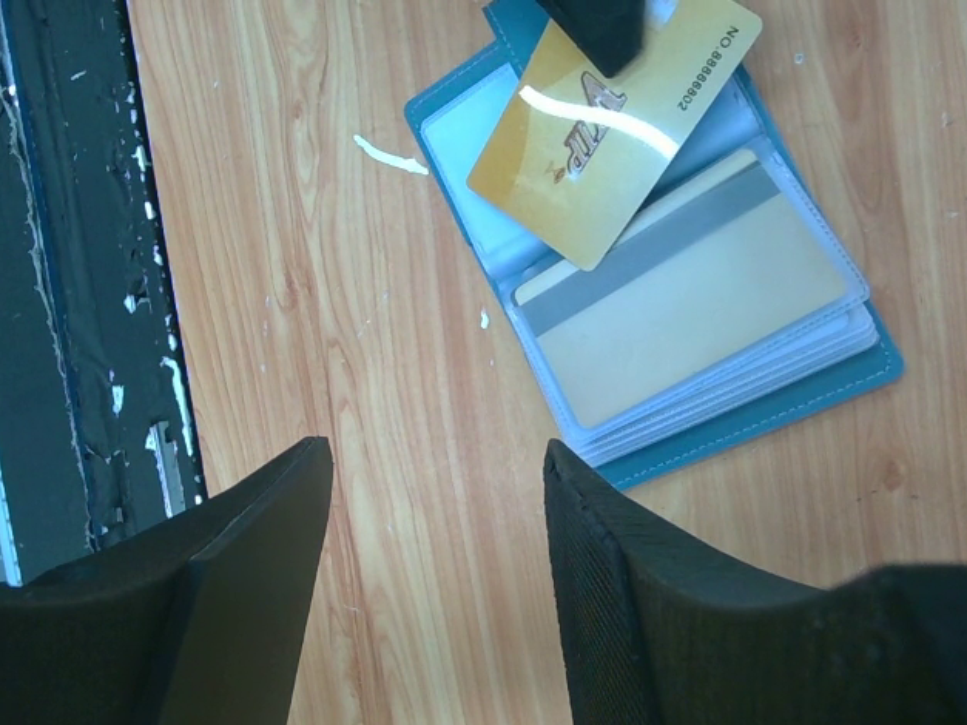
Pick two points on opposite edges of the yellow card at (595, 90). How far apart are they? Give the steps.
Physical span: about 5.4 cm
Endpoints: (536, 47), (677, 149)
Apparent span = sqrt((677 - 536)^2 + (149 - 47)^2) = 174 px
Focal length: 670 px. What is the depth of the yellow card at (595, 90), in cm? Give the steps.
Depth = focal length * physical span / apparent span = 670 * 5.4 / 174 = 20.8 cm
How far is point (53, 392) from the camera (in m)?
0.312
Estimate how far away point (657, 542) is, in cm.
8.7
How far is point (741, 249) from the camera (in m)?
0.197
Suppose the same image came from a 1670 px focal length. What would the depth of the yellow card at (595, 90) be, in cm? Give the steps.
Depth = focal length * physical span / apparent span = 1670 * 5.4 / 174 = 51.8 cm
